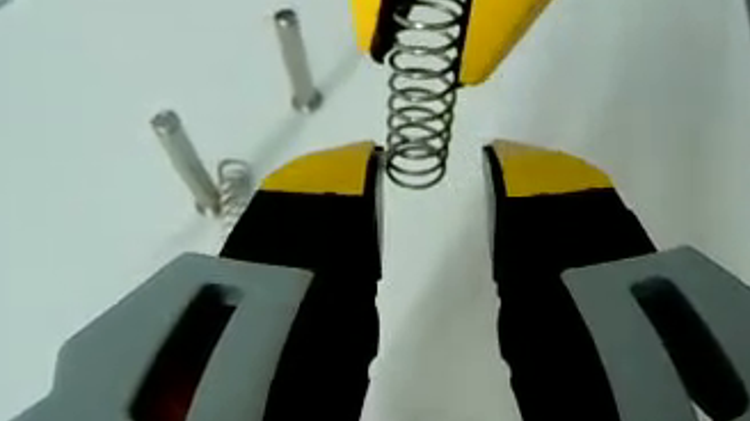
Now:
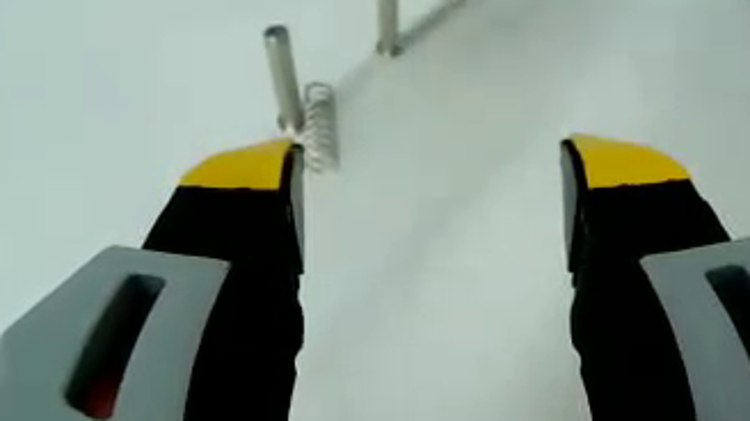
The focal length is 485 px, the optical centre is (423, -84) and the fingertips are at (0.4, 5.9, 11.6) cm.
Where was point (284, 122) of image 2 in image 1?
[202, 208]
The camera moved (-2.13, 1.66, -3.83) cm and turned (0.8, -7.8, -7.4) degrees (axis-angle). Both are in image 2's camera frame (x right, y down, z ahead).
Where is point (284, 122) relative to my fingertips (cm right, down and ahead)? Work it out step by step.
Same point in image 1: (202, 208)
Lens distortion: too large to triangulate
Depth ≈ 21.7 cm
Right of the camera ≈ -6.8 cm
Down from the camera ≈ 10.2 cm
From the fingertips = (right, down, depth) - fingertips = (-6.8, 10.2, 21.7) - (0.4, 5.9, 11.6) = (-7.2, 4.3, 10.1) cm
Between the fingers? no
